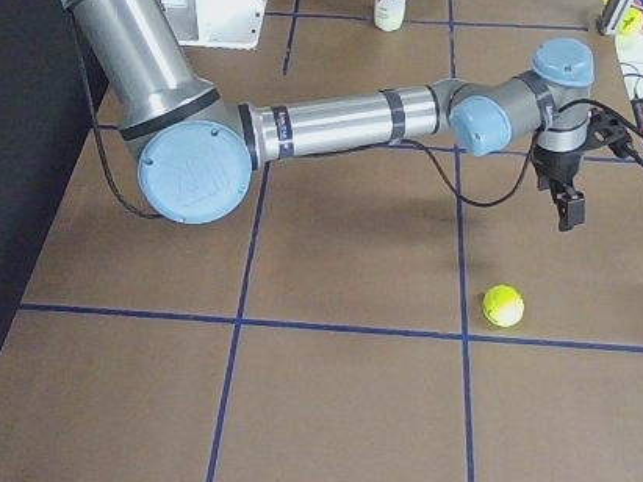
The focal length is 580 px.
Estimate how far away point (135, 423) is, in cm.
92.8
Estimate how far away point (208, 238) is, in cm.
111.5
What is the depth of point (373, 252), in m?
1.09
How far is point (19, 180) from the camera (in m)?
1.17
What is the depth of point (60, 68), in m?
1.29
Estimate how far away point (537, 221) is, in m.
1.14
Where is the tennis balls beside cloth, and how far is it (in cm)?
(632, 21), 155.1 cm
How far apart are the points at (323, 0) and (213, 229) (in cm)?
70.0
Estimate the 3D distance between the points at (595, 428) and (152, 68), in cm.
85.6
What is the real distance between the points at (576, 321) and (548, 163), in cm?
35.1
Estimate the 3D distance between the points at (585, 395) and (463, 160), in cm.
49.6
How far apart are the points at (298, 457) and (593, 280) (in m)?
0.61
